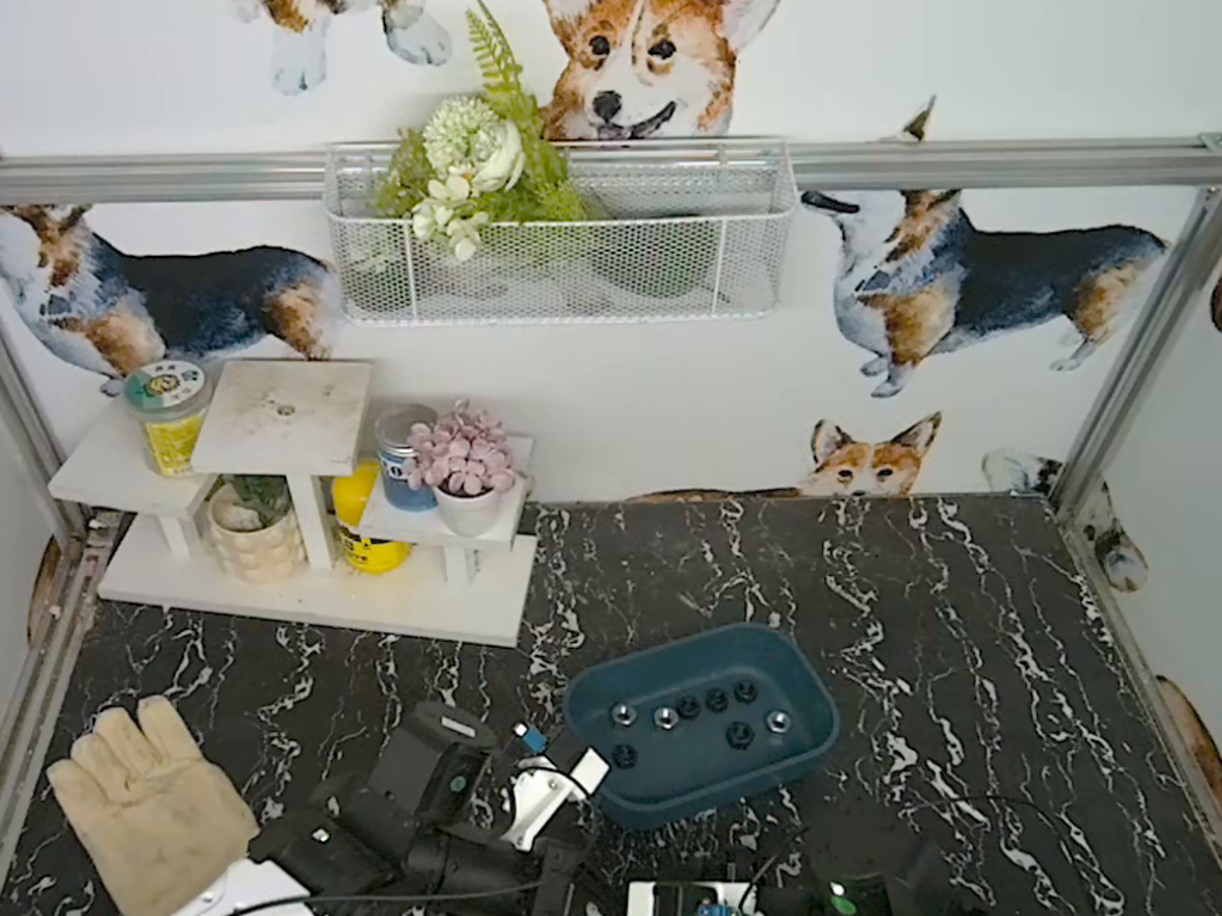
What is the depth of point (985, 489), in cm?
127.6
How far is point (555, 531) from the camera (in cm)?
122.4
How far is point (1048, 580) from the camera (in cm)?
117.7
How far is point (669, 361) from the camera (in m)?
1.13
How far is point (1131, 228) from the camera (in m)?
1.03
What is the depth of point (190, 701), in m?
1.07
